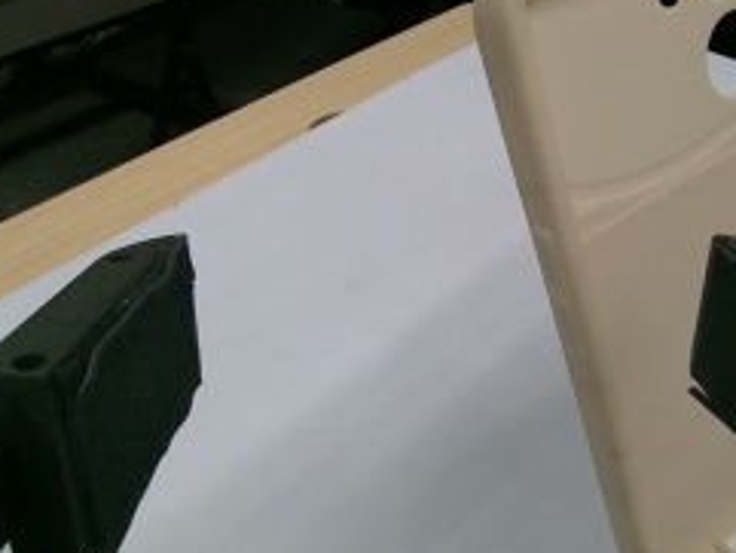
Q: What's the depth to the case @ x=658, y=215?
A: The camera is 13.5 cm from the case @ x=658, y=215.
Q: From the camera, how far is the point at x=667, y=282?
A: It's about 14.0 cm away.
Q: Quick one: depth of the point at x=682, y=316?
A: 14.5 cm or so.
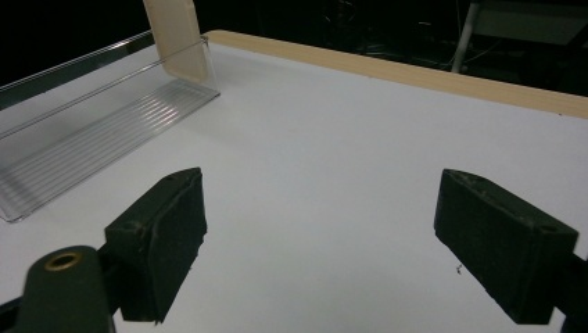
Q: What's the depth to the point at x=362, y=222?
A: The camera is 22.7 cm from the point at x=362, y=222.
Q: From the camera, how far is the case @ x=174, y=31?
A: It's about 36.3 cm away.
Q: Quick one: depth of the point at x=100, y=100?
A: 39.4 cm or so.
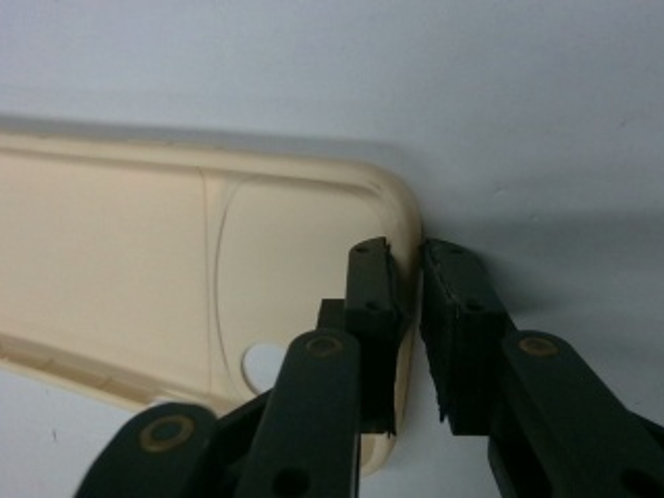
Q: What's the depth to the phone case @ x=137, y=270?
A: The camera is 13.8 cm from the phone case @ x=137, y=270.
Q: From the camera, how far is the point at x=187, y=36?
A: It's about 11.4 cm away.
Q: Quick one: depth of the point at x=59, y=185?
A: 14.2 cm or so.
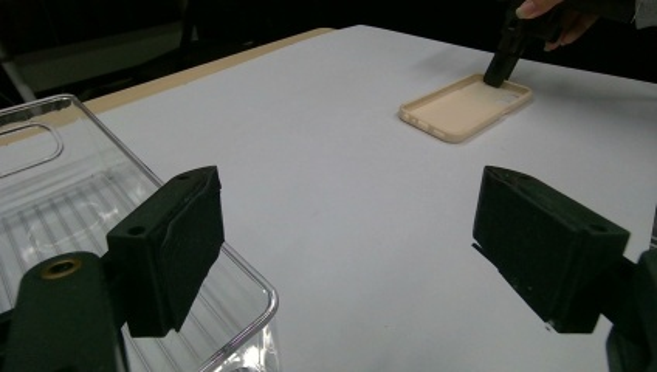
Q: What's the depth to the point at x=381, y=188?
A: The camera is 28.7 cm from the point at x=381, y=188.
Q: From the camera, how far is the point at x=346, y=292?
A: It's about 21.0 cm away.
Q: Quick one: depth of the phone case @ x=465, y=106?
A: 40.3 cm or so.
